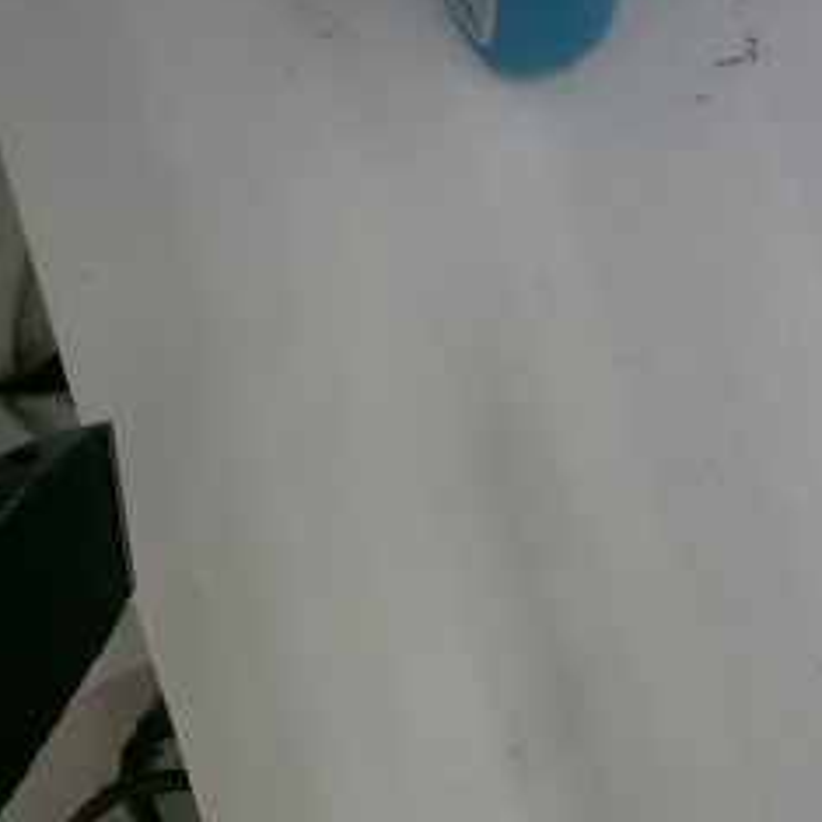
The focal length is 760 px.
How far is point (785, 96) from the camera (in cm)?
23.6
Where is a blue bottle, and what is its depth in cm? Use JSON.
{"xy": [533, 26], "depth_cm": 21.7}
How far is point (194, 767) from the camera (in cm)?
23.9
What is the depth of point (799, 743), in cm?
21.9
